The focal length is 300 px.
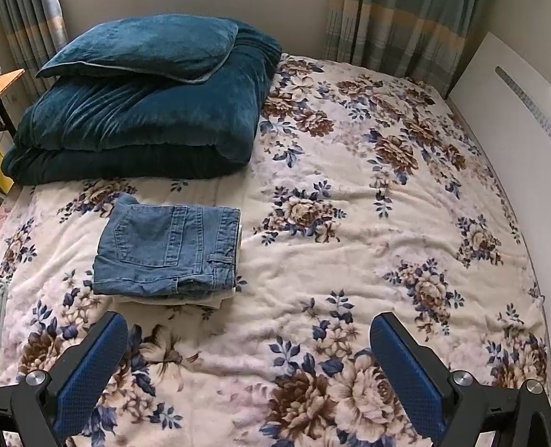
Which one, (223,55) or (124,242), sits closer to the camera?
(124,242)

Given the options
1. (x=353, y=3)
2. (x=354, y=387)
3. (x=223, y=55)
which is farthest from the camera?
(x=353, y=3)

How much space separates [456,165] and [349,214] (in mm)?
555

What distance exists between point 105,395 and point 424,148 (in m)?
1.152

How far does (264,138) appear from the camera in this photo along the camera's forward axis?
0.856 meters

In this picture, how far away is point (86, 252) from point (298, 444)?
0.610 meters

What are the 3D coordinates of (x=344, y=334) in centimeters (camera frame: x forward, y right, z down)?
(56.8, 14.4, 22.5)

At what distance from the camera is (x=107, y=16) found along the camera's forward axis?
115.8 cm

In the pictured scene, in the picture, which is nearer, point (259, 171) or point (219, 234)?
point (219, 234)

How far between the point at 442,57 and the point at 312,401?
1.676 meters

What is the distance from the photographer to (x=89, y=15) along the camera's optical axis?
1.122m

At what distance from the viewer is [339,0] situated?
1099mm

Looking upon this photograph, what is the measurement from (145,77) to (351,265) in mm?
729

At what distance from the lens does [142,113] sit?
63.7 cm

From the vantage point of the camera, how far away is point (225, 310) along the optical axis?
56.4 cm

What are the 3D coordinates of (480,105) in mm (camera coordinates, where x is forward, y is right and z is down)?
(1160, 1053, -598)

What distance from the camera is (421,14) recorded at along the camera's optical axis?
1.063m

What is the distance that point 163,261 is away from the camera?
517 millimetres

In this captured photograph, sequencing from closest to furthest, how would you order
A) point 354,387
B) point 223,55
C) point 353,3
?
point 354,387 < point 223,55 < point 353,3

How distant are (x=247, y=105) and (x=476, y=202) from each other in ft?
2.635

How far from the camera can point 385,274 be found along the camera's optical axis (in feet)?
2.161

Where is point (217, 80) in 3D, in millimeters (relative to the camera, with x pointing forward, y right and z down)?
(719, -149, -385)

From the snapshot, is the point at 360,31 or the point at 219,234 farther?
the point at 360,31
